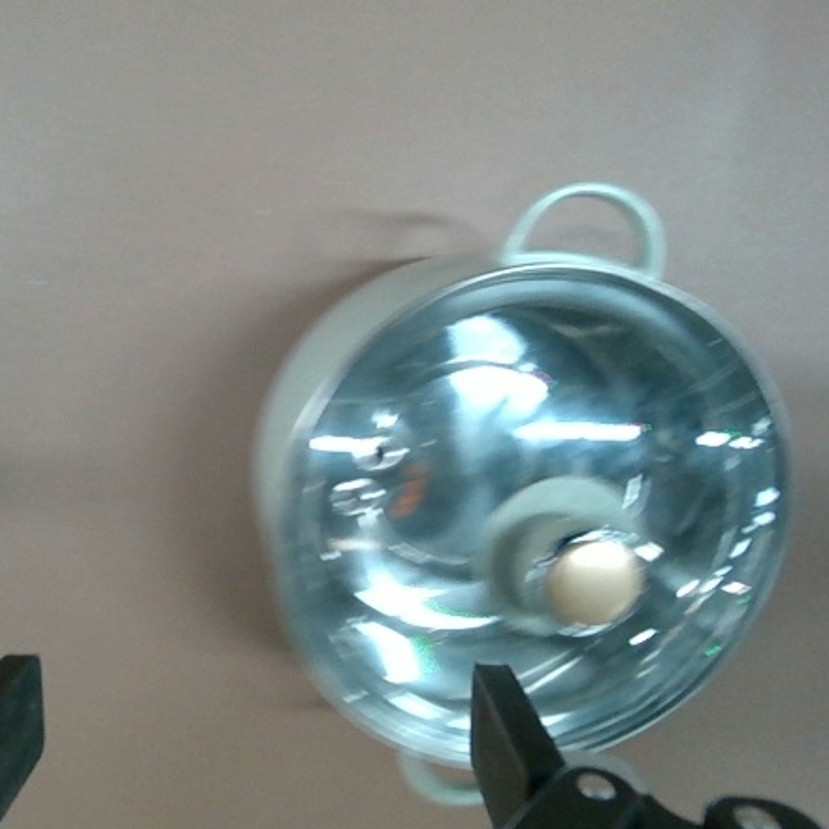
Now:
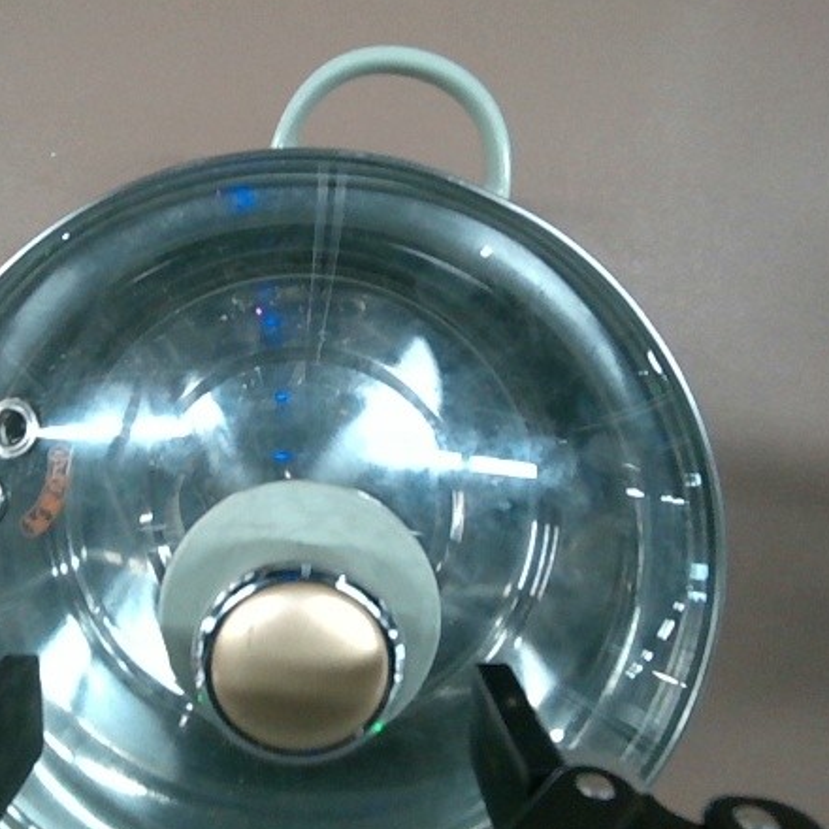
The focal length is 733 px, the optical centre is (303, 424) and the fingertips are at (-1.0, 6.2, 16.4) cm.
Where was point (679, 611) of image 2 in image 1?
[748, 533]
